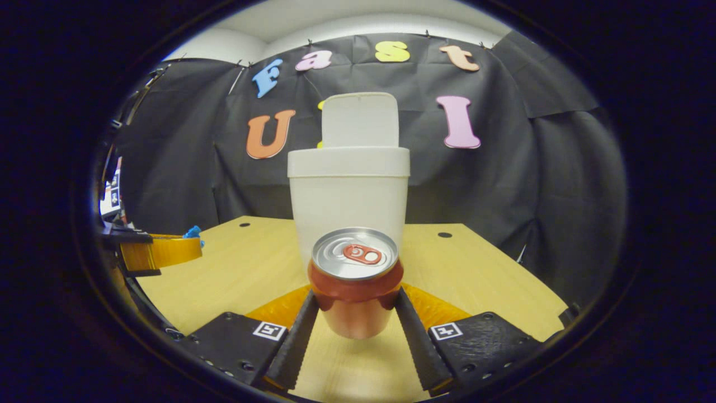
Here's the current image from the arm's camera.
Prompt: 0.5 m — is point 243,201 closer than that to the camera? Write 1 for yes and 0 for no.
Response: 0

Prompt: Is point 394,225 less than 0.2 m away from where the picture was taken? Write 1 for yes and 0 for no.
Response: 0

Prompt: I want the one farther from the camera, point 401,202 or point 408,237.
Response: point 408,237

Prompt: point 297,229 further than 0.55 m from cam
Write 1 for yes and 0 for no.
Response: 0

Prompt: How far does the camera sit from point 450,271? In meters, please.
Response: 0.373

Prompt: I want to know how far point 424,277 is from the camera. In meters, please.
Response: 0.365

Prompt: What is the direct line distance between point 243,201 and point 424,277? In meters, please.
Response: 1.008

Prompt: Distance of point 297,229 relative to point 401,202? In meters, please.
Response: 0.182

